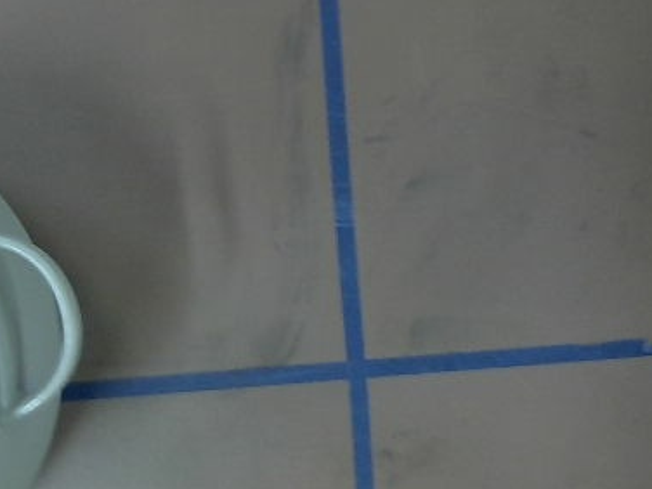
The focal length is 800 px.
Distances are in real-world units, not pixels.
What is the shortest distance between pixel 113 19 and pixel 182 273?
133 mm

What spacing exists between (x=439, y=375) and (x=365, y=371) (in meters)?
0.04

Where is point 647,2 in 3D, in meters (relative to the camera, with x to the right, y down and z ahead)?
(0.163, -0.123, 0.420)

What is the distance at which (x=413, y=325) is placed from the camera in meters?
0.42

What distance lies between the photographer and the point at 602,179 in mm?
425

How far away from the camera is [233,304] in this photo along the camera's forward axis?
41.4cm

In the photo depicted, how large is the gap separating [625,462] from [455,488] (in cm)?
9.2

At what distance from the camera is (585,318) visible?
1.409ft

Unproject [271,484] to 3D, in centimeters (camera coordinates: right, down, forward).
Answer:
(-2.9, 12.7, 42.3)

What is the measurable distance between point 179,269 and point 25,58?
0.435 feet

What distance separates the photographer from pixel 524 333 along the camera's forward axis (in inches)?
16.83

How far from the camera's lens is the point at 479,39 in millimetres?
415

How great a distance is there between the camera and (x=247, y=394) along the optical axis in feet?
1.37

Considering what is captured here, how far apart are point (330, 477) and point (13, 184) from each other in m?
0.23

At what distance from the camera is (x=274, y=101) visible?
16.09 inches

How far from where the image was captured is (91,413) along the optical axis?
412 millimetres

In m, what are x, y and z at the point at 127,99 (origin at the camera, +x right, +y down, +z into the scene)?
(-0.101, -0.074, 0.403)

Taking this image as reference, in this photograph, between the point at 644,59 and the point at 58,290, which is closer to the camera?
the point at 58,290

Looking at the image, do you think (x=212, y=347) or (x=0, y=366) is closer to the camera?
(x=0, y=366)

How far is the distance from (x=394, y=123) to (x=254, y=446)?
0.602ft

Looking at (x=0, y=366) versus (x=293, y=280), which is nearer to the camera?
(x=0, y=366)
